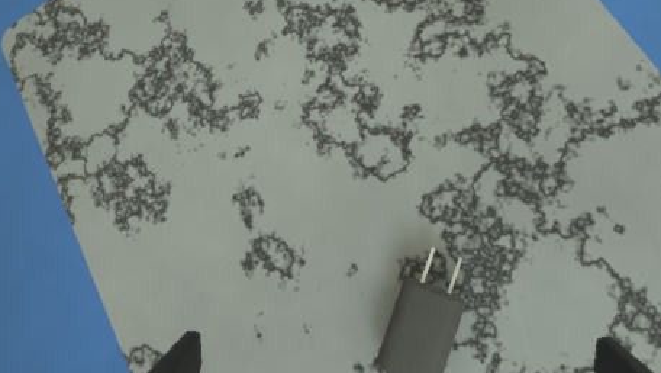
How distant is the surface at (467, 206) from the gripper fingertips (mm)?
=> Something like 120 mm.
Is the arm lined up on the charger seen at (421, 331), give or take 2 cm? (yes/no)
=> no
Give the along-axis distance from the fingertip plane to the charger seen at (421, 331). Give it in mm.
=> That'd be 77 mm.
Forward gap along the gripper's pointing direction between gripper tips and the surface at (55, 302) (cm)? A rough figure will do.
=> 13 cm more.
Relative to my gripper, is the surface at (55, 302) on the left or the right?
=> Left, that's it.
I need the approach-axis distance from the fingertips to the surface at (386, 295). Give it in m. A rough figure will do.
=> 0.10 m more.
